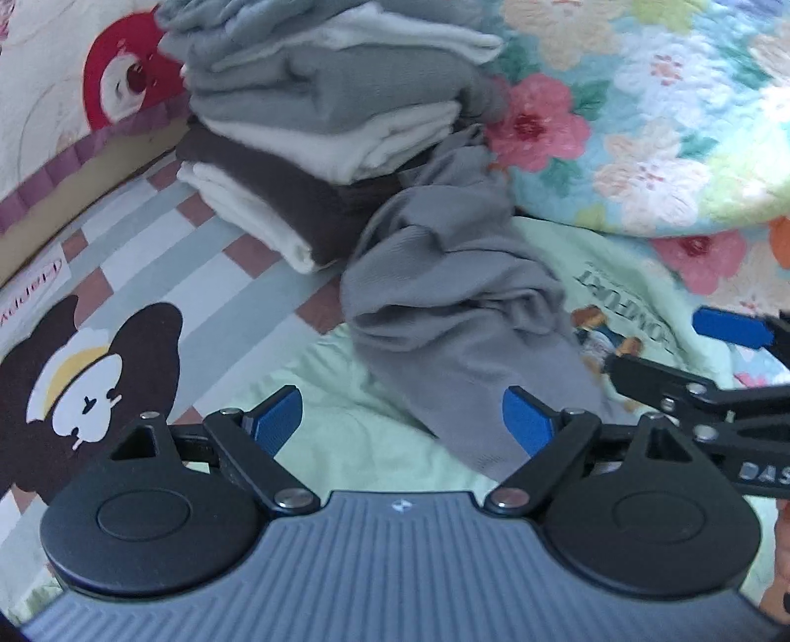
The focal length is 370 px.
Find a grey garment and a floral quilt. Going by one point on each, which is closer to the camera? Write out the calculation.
Grey garment: pixel (454, 313), depth ≈ 28.3 cm
Floral quilt: pixel (648, 119), depth ≈ 34.1 cm
Comparison: 28.3 < 34.1
Answer: grey garment
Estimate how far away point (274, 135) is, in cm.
31.4
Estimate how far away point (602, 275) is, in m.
0.391
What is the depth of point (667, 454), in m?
0.073
